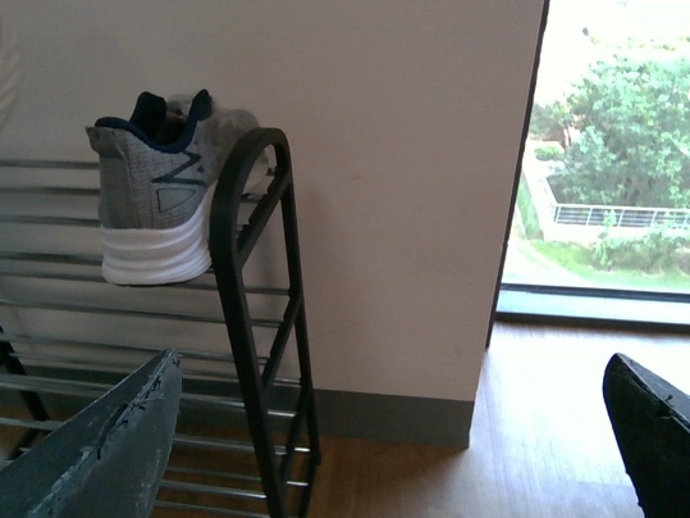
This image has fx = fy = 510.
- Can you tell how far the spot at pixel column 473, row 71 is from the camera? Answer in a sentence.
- From the viewpoint of this photo, the spot at pixel column 473, row 71 is 19.8 inches away.
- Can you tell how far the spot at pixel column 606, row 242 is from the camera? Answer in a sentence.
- From the viewpoint of this photo, the spot at pixel column 606, row 242 is 44.4 inches away.
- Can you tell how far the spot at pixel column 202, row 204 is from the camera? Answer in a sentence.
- From the viewpoint of this photo, the spot at pixel column 202, row 204 is 14.8 inches away.
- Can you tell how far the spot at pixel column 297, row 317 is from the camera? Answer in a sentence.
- From the viewpoint of this photo, the spot at pixel column 297, row 317 is 25.0 inches away.
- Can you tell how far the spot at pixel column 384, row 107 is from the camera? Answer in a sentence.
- From the viewpoint of this photo, the spot at pixel column 384, row 107 is 20.8 inches away.
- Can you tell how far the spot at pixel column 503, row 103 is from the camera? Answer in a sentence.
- From the viewpoint of this photo, the spot at pixel column 503, row 103 is 20.3 inches away.
